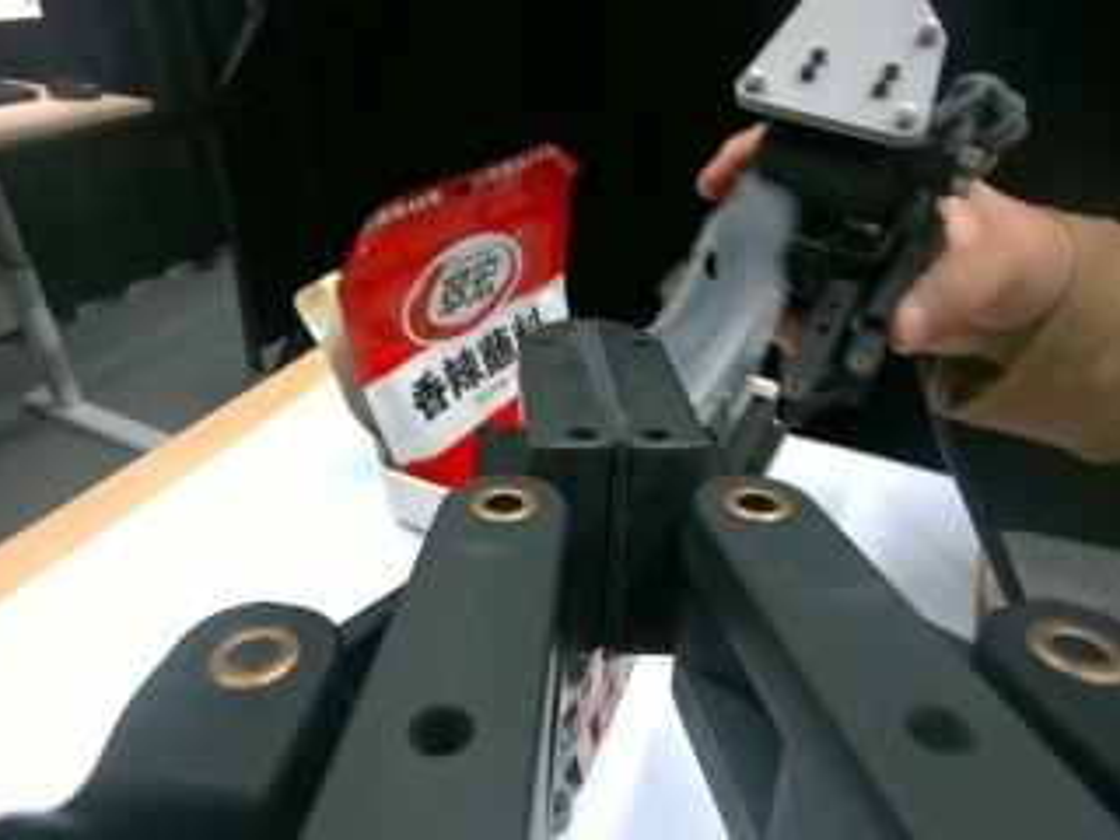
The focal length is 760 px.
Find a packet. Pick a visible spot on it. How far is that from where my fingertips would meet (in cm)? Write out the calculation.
Where the fingertips would meet: at (569, 388), depth ≈ 10.8 cm
Packet: at (456, 267), depth ≈ 42.3 cm
Forward = object depth - fingertip depth = 42.3 - 10.8 = 31.5 cm
Right of the fingertips ≈ -4.9 cm
Down from the fingertips ≈ -8.1 cm
Straight-line distance = √(forward² + right² + down²) = √(31.5² + (-4.9)² + (-8.1)²) = 32.9 cm
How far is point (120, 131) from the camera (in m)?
1.177
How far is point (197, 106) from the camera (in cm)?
126.4
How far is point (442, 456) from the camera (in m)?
0.459
